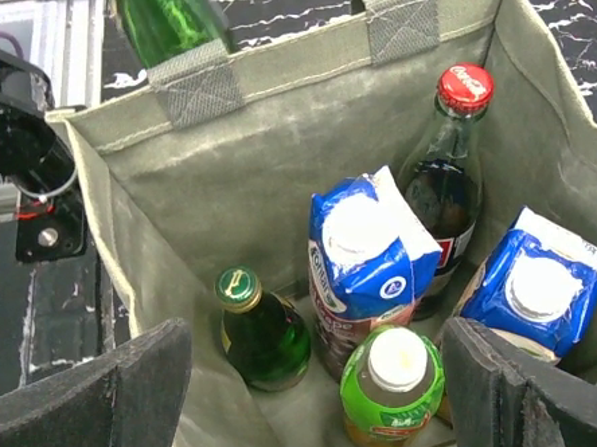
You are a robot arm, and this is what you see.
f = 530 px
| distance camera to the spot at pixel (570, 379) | 8.9 cm |
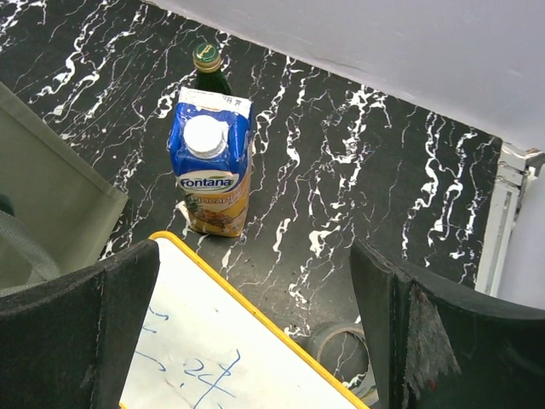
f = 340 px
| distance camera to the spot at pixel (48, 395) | 7.5 cm |
